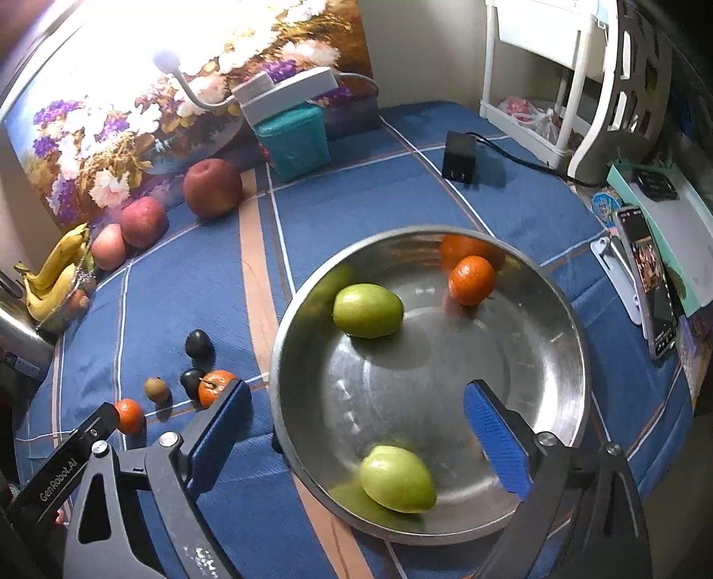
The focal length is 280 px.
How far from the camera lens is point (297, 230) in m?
0.28

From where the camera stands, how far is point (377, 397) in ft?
0.63

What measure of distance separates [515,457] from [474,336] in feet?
0.49

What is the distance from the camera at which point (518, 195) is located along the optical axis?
27.2cm

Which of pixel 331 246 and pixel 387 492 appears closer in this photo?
pixel 387 492

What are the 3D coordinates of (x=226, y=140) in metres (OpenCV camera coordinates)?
(-0.187, -0.238, 0.309)

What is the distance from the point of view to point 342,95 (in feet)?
1.02

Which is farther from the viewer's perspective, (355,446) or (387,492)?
(355,446)

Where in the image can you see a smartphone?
[649, 285]

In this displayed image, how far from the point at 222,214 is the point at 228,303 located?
13.6cm

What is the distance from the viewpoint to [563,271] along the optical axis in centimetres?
21.9

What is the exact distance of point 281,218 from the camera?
28.7 cm

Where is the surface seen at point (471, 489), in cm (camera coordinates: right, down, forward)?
(8.2, 13.0, 14.9)

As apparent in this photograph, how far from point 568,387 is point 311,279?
217 mm

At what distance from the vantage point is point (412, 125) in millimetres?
363

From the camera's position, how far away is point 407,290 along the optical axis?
22.8 centimetres

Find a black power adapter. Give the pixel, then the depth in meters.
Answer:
[459,163], 0.266 meters

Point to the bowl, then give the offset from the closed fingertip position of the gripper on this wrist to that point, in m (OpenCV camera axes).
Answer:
[557,303], offset (0.160, -0.039, 0.045)

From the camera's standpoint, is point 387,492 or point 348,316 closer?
point 387,492

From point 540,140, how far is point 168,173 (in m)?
0.61

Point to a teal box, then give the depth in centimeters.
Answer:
[294,138], 27.3 centimeters
